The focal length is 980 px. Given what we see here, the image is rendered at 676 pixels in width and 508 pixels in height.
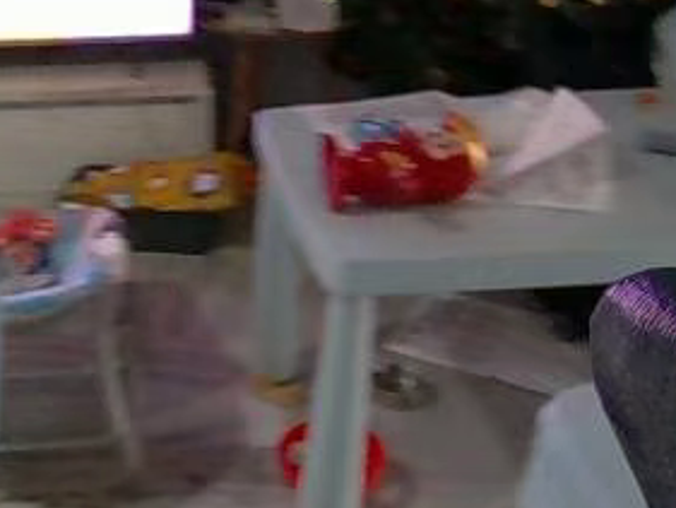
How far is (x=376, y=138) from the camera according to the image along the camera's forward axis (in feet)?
3.725

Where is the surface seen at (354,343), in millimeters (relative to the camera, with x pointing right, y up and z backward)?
(14, -94, -1064)

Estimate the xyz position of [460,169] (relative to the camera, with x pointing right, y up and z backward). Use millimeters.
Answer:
(130, 93, -1102)

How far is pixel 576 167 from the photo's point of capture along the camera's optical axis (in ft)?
4.089

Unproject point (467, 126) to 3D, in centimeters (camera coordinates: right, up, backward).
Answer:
(14.1, 14.4, -112.8)

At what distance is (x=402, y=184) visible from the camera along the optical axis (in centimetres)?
109.5

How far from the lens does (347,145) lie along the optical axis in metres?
1.112

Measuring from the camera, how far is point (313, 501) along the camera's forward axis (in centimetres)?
115.3

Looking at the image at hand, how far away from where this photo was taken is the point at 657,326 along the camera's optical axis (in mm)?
95

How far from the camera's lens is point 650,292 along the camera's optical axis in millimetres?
98

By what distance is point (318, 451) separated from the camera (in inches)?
44.31

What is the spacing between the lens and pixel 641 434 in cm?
9.9
